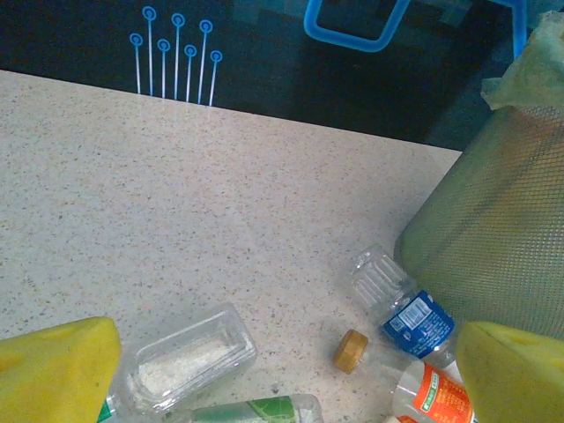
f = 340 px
The TCP must translate sideways to align with the gold cap located at <353, 344>, by 6.4 centimeters right.
The approach depth from the fingertips to the gold cap located at <353, 344> is about 16.6 centimeters.
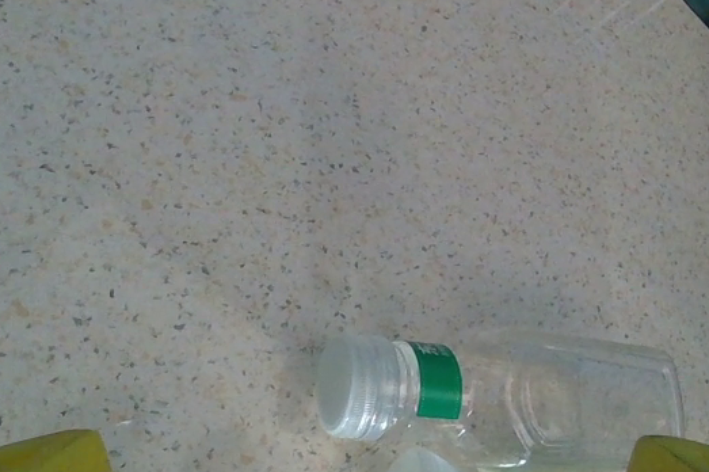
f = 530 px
The TCP must translate sideways to align with the green label located at <438, 365>, by 2.8 centimeters right.
The approach depth from the fingertips to the green label located at <438, 365> is about 9.8 centimeters.
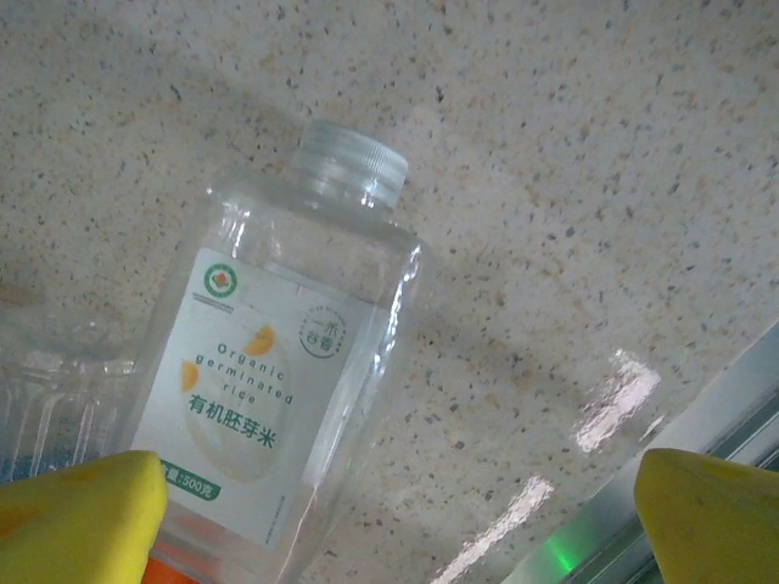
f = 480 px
The TCP must translate sideways to align with the white cap located at <334, 152>, by 2.1 centimeters left.
The approach depth from the fingertips to the white cap located at <334, 152> is about 9.5 centimeters.
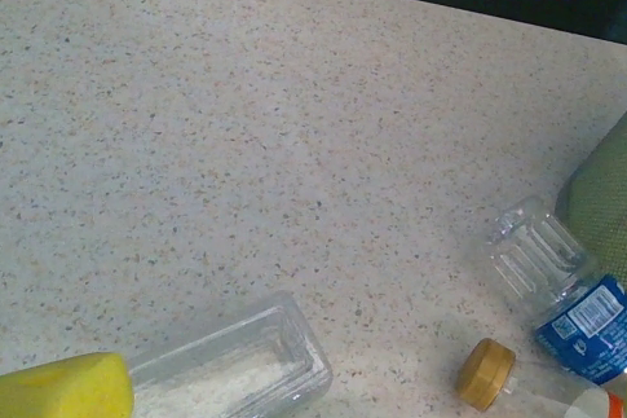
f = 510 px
The TCP must translate sideways to align with the gold cap located at <489, 365>, by 6.4 centimeters right.
The approach depth from the fingertips to the gold cap located at <489, 365> is about 14.4 centimeters.
